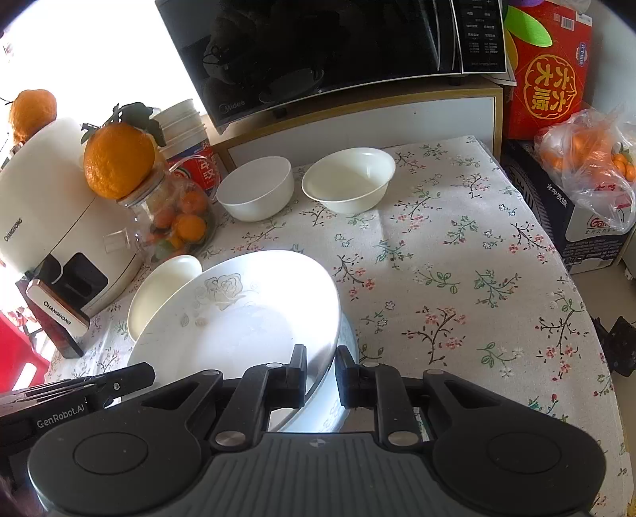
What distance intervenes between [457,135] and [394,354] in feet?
1.28

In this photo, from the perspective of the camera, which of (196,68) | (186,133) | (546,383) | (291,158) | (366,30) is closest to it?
(546,383)

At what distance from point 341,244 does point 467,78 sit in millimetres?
380

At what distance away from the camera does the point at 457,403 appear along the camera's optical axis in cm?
6.6

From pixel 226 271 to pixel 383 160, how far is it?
0.23 m

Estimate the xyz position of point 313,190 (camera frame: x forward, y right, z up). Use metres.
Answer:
(0.350, -0.007, 0.111)

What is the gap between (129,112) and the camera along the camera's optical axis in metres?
0.26

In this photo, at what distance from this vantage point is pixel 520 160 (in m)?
0.51

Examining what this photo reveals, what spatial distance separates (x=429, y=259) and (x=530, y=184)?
45.6 cm

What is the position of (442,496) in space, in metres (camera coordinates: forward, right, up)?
(0.038, 0.021, -0.037)

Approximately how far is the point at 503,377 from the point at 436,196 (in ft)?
0.74

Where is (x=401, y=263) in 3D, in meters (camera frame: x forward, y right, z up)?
(0.284, 0.081, 0.018)

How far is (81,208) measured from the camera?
0.30 m

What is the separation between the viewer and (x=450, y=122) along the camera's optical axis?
395 mm

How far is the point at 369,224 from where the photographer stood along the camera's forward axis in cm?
32.5

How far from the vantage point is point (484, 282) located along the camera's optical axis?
243 mm

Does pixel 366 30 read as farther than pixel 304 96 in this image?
No

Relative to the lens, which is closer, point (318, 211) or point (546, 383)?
point (546, 383)

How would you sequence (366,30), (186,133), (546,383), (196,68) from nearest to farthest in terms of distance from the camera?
(546,383) → (366,30) → (196,68) → (186,133)

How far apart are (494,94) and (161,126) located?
20.39 inches

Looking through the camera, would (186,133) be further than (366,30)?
Yes

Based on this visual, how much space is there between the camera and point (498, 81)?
0.34 m

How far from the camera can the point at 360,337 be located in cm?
24.7
